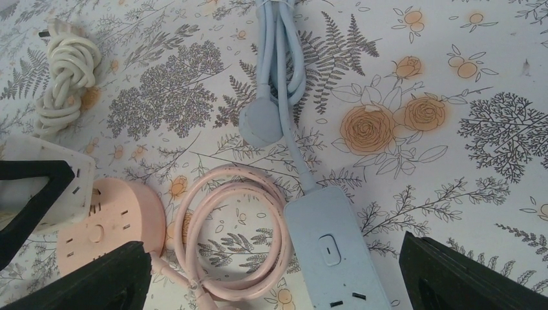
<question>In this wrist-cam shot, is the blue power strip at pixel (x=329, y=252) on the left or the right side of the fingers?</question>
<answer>right</answer>
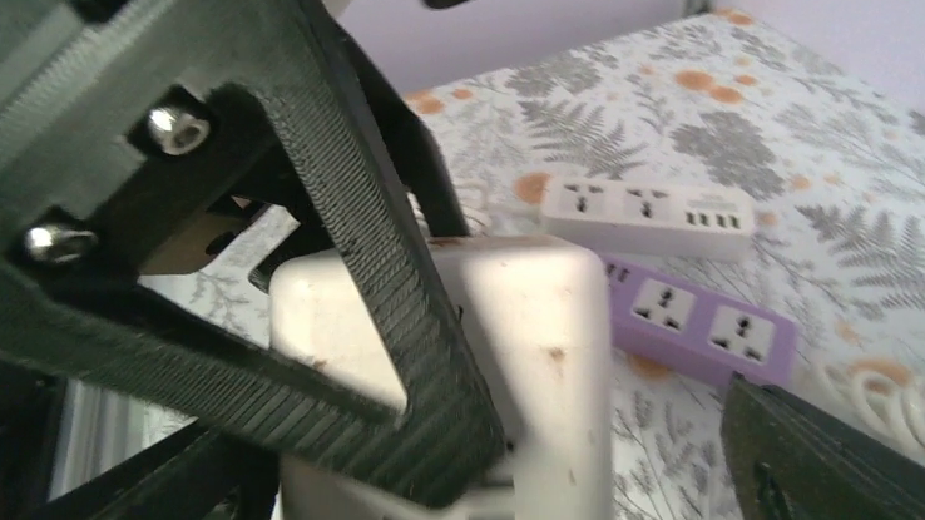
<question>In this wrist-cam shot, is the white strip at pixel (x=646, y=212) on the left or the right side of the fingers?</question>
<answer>right</answer>
